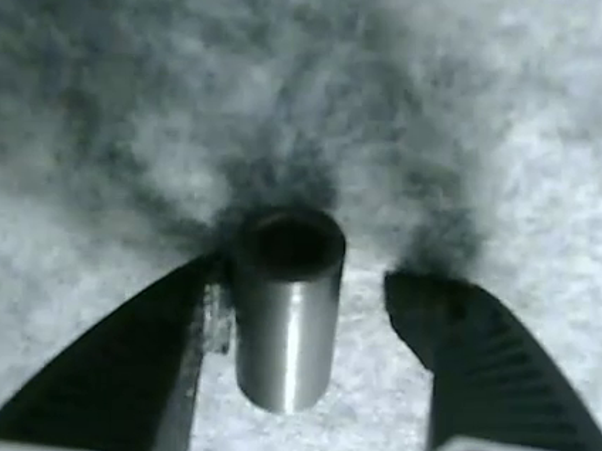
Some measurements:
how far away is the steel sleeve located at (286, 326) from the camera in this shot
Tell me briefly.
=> About 96 mm from the camera.
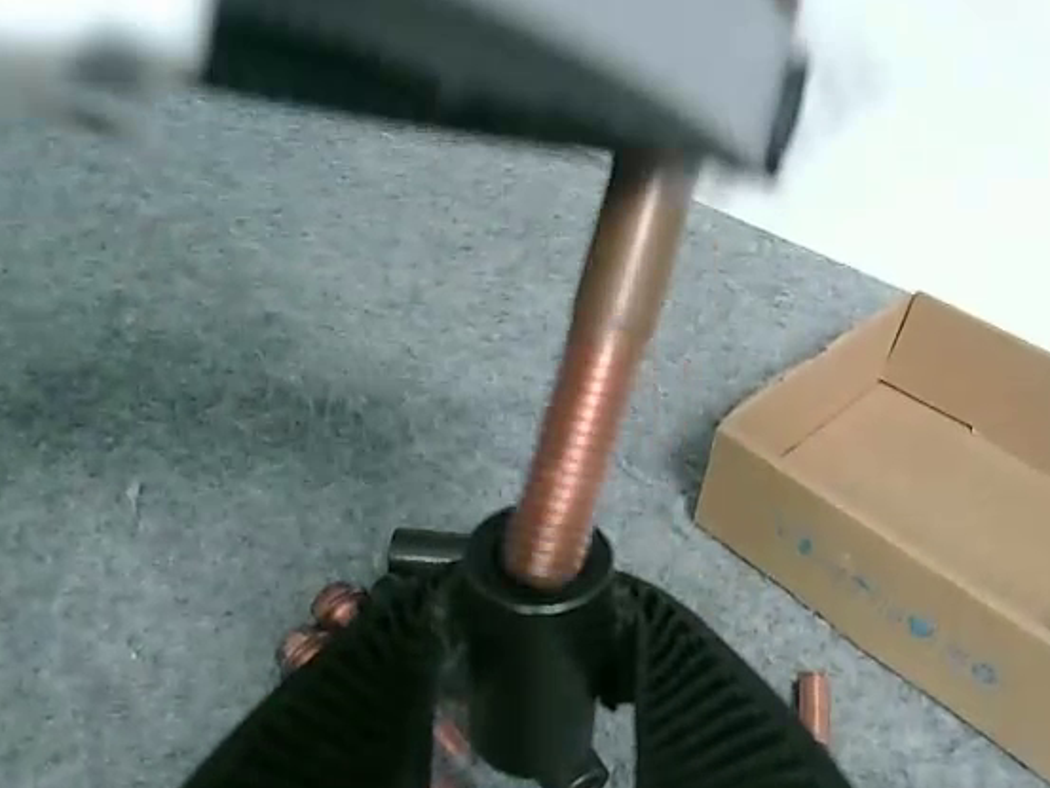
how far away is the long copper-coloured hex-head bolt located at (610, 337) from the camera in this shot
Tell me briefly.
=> About 100 mm from the camera.
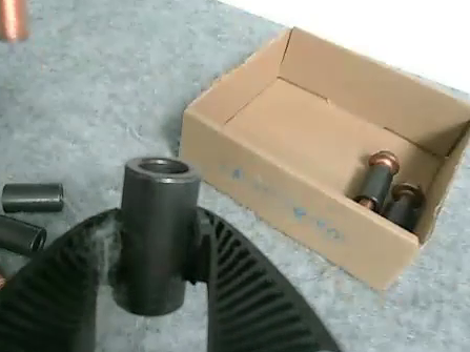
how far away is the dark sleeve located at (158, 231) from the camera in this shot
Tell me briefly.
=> About 110 mm from the camera.
